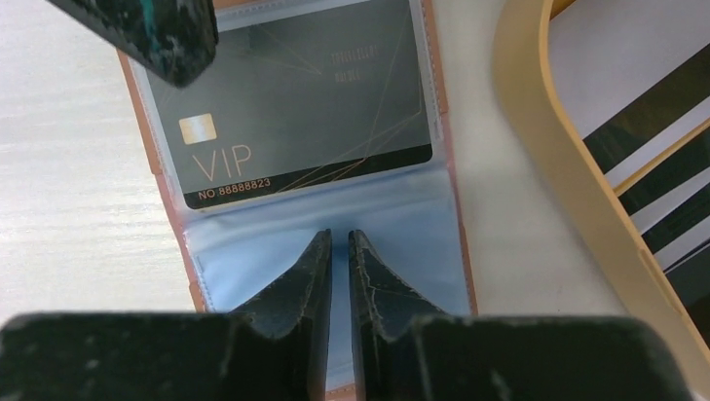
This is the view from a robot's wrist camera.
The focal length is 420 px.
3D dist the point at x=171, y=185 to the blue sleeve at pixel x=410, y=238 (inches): 3
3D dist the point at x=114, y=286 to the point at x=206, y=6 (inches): 5
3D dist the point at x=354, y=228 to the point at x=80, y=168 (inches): 4
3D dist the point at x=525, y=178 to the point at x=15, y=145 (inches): 7
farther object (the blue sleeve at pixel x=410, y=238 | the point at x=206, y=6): blue sleeve at pixel x=410, y=238
